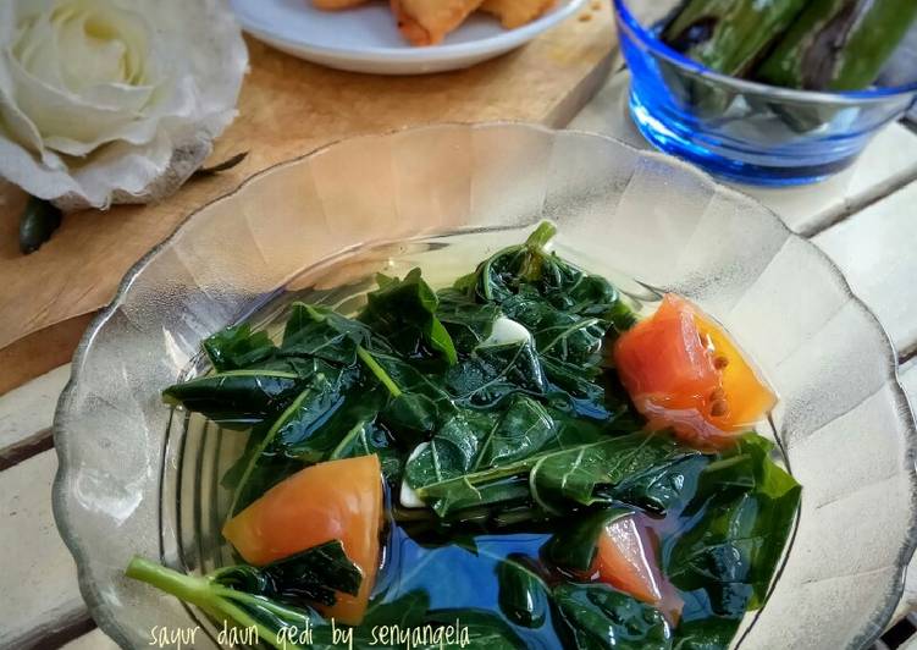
- the vegetable stem at (170,580) aperture needed: 0.5 centimeters
- the tomato wedge at (319,522) grasp width: 3.7 centimeters
- depth to the cooked green leaf at (734,529): 31.9 centimeters
